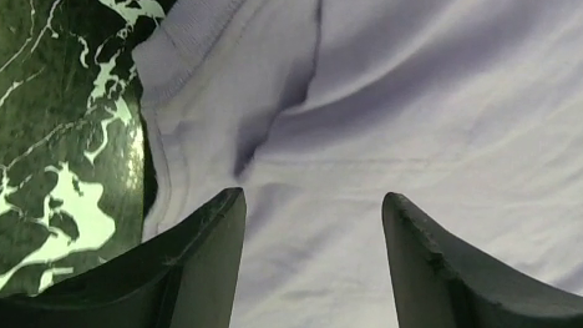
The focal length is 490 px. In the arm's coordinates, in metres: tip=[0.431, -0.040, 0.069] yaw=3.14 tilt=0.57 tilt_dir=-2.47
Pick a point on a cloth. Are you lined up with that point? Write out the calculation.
Cloth: at (462, 24)
Where the gripper would land: (256, 129)
Offset right in the picture: about 0.092 m
Offset up in the picture: about 0.031 m
Picture right, in the arm's axes = (cos(yaw), sin(yaw)) = (cos(3.14), sin(3.14)) = (-1.000, 0.002)
Picture up, in the arm's axes = (-sin(yaw), cos(yaw)) = (-0.002, -1.000)
Move = offset right * picture right + offset up * picture up = 0.092 * (-1.000, 0.002) + 0.031 * (-0.002, -1.000) = (-0.092, -0.031) m
Target = tip + move = (0.431, -0.040) + (-0.092, -0.031) = (0.339, -0.071) m
Distance to move = sqrt((-0.092)^2 + (-0.031)^2) = 0.097 m
Lined up (within 0.02 m)? 0.097 >= 0.02, so no
